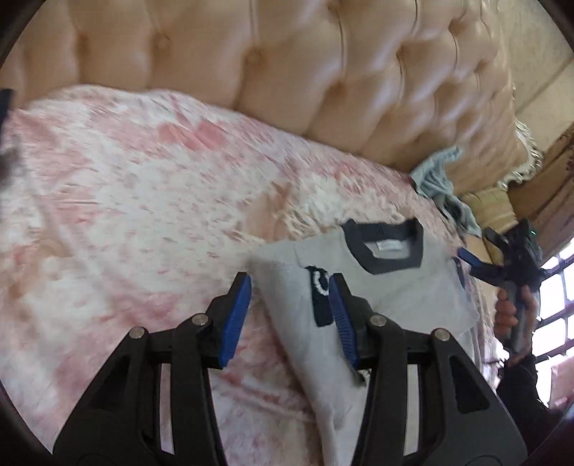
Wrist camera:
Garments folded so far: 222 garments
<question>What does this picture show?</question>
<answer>A gripper with dark fingers is at a pale garment with dark trim lying on a floral bed, while another gripper reaches in from the right.</answer>
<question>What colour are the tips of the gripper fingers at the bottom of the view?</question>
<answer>Blue</answer>
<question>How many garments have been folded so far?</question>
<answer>222 garments</answer>
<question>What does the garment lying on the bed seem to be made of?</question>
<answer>Soft knitted fabric</answer>
<question>I want to know how far the pink floral bedspread at (125, 200) is from the camera. In inches, please. Tell me briefly.</question>
<answer>Roughly 4.5 inches.</answer>
